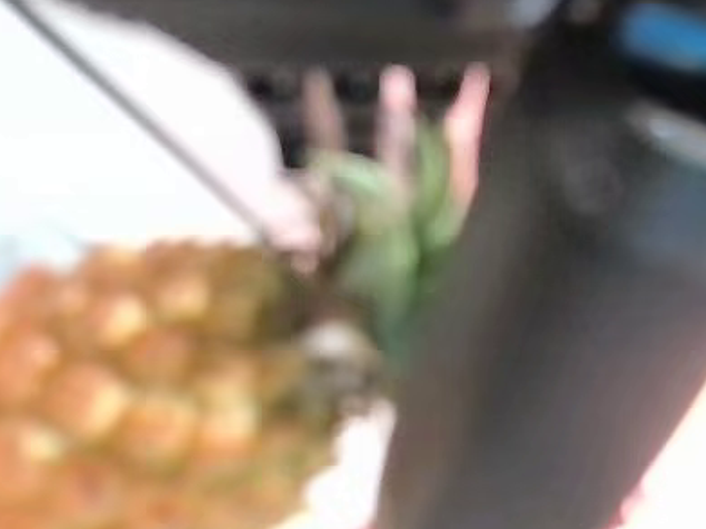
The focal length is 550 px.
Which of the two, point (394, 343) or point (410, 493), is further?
point (394, 343)

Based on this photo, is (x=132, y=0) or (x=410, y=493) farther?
(x=410, y=493)

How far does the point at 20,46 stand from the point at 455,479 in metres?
0.841

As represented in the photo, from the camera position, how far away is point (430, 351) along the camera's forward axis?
77mm

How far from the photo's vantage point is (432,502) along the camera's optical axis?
0.281ft

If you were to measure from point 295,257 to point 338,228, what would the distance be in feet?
0.043

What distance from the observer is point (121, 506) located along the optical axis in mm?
116

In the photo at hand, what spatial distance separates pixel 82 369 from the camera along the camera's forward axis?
142 mm

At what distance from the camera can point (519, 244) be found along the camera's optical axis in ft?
0.189

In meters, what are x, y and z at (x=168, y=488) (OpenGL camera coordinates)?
(-0.037, -0.045, -0.119)

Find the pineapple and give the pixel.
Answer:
[71,441]

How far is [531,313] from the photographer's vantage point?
6.1cm

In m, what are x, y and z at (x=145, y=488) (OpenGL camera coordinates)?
(-0.041, -0.045, -0.118)

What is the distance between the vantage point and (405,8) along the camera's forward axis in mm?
57

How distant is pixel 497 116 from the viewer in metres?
0.059

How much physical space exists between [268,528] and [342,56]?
4.08 inches

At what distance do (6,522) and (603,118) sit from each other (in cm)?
12.8

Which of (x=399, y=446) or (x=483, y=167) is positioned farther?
(x=399, y=446)
